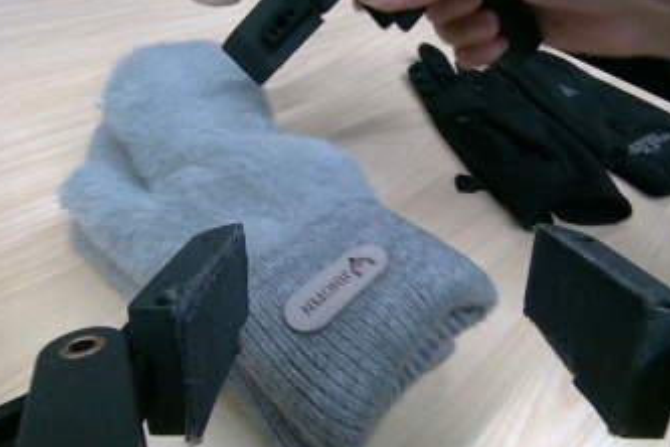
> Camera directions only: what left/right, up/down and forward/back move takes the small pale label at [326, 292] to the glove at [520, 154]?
Right 12.3 centimetres, up 6.9 centimetres, forward 16.5 centimetres.
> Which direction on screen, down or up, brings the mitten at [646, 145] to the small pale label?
Down.
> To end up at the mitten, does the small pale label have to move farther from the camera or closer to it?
Farther.
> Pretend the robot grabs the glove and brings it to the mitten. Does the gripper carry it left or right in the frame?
Right.
